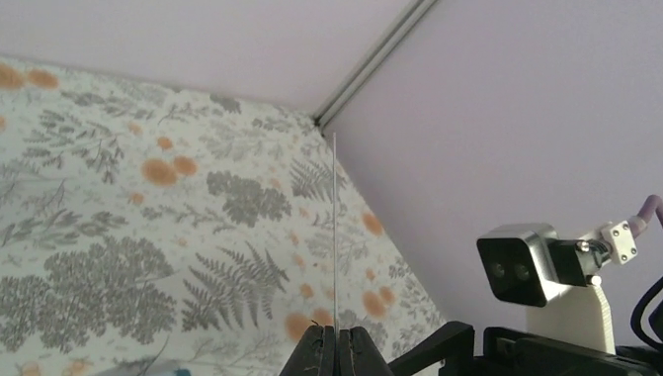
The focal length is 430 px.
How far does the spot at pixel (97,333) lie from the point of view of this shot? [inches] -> approx. 13 inches
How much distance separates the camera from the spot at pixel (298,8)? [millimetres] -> approx. 624 millimetres
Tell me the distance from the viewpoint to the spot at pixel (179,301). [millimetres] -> approx. 400 millimetres
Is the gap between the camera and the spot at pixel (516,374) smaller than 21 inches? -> yes
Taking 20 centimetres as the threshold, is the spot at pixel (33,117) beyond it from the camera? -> yes
